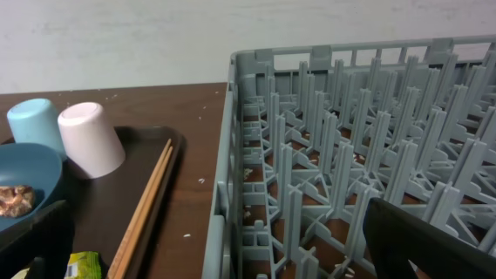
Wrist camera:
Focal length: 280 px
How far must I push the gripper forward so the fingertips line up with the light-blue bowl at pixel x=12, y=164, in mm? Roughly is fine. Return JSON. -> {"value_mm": 238}
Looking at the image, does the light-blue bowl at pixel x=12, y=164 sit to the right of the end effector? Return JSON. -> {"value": false}
